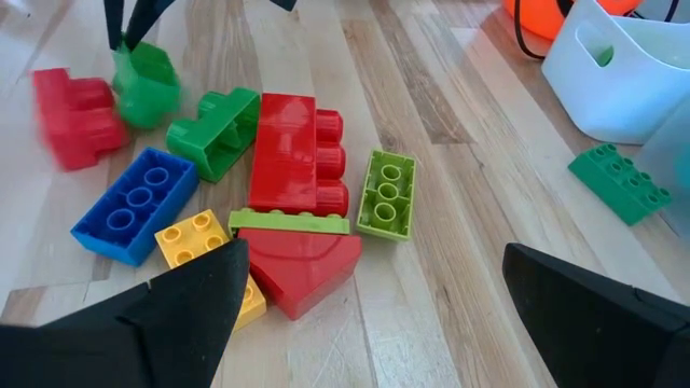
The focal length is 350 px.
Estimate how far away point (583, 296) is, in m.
0.076
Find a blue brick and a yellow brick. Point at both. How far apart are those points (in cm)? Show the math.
Blue brick: at (140, 205), depth ~ 19.0 cm
Yellow brick: at (195, 236), depth ~ 18.6 cm
Gap in the image plane ~ 3.6 cm
Depth gap = 19.0 - 18.6 = 0.4 cm
Total distance = sqrt(gap in the image plane**2 + depth gap**2) = sqrt(3.6**2 + 0.4**2) = 3.6 cm
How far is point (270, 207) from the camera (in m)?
0.194
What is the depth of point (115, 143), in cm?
22.5
